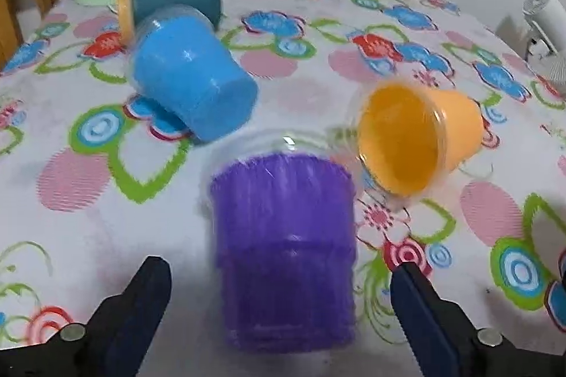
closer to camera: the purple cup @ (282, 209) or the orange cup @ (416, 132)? The purple cup
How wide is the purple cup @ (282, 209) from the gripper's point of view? 5.6 cm
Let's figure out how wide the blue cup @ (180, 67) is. 6.0 cm
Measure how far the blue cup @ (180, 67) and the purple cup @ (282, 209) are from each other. 13.4 cm
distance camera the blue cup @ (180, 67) 21.4 cm
